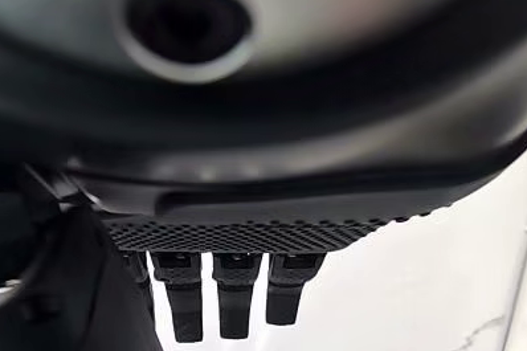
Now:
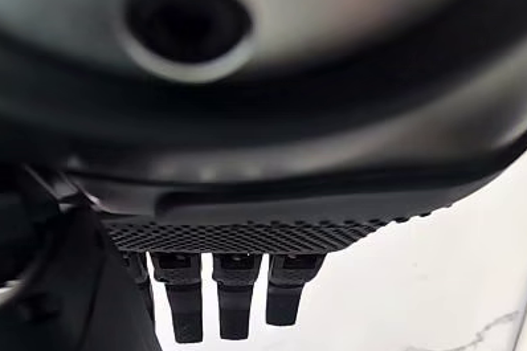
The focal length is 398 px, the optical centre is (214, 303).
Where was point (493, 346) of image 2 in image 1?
[482, 349]
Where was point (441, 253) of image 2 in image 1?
[429, 262]
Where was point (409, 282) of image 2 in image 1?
[400, 290]
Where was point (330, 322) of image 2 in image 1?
[325, 330]
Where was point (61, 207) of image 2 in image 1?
on the gripper
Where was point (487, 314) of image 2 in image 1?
[475, 318]
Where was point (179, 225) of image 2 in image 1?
on the gripper
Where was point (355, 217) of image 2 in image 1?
on the gripper
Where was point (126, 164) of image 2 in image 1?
on the gripper
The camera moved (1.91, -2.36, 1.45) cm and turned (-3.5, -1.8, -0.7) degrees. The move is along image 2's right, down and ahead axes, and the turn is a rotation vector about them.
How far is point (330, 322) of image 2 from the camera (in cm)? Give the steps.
Same point in image 1: (325, 330)
Lens distortion: small
Corrected for the turn = (325, 330) rotated by (3.5, 1.8, 0.7) degrees = (338, 307)
Disparity in y = 307 − 322 = -15 px
Pixels from centre = 307 − 303 = 4 px
Depth = (focal length × move down − pixels from centre × move ahead) ÷ disparity = (398 × (-2.36) − 4 × 1.45) ÷ (-15) = (-939.28 − 5.8) ÷ (-15) = -945.08 ÷ (-15) = 63.0 cm
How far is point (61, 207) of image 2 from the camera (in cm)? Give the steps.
Same point in image 1: it moves with the camera, so can't triangulate
Estimated depth ≈ 6.0 cm
